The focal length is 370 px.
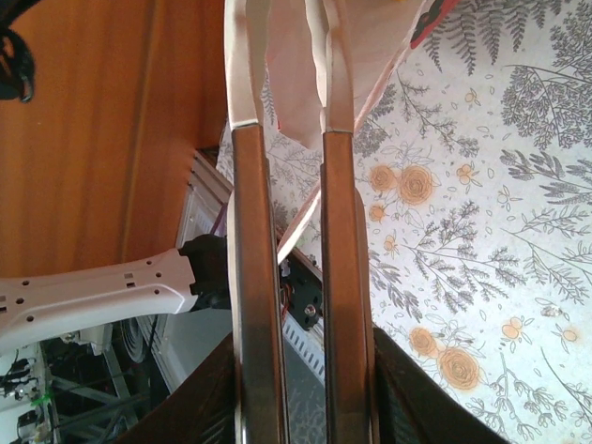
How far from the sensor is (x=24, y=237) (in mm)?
598

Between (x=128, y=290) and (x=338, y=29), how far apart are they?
355 millimetres

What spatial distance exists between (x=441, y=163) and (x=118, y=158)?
53.3cm

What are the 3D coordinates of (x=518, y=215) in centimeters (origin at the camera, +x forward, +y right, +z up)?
(29.6, 18.2, 0.5)

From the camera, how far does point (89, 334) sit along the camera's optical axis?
1267 mm

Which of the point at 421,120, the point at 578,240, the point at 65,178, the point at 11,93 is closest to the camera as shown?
the point at 11,93

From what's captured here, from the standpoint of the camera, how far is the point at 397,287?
38.9 cm

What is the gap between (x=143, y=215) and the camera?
727 millimetres

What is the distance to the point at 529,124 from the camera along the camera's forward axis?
0.938 feet

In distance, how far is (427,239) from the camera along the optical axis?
359 millimetres

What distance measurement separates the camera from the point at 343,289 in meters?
0.078

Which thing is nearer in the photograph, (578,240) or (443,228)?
(578,240)

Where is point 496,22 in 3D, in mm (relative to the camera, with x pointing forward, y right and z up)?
(300, 167, 166)

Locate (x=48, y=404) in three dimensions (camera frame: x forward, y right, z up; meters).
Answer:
(3.188, -2.183, -1.604)

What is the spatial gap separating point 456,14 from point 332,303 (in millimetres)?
348

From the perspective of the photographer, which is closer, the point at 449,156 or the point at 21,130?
the point at 449,156

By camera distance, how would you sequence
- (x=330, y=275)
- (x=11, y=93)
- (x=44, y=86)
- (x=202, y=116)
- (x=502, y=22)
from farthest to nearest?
(x=202, y=116), (x=44, y=86), (x=502, y=22), (x=11, y=93), (x=330, y=275)

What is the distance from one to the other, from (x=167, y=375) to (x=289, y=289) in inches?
23.07

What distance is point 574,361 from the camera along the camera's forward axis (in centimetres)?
27.2

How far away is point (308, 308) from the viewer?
476 millimetres

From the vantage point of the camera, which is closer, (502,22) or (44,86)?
(502,22)

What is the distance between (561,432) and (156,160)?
2.215 ft

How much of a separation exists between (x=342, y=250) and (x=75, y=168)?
640 millimetres
